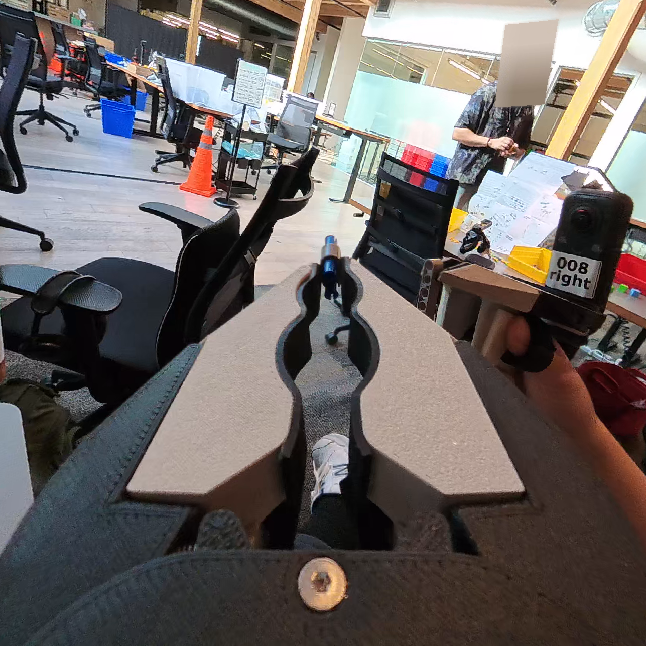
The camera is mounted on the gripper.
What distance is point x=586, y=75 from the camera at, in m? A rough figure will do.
3.6 m
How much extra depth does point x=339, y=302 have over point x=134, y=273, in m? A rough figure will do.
1.2 m
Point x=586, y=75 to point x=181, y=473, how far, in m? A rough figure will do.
4.9 m
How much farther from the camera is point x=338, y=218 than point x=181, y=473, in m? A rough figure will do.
4.6 m
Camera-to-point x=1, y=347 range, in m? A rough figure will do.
0.6 m
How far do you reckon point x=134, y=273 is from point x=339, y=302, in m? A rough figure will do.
1.4 m
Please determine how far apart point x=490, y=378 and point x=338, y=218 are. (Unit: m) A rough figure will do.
4.8 m
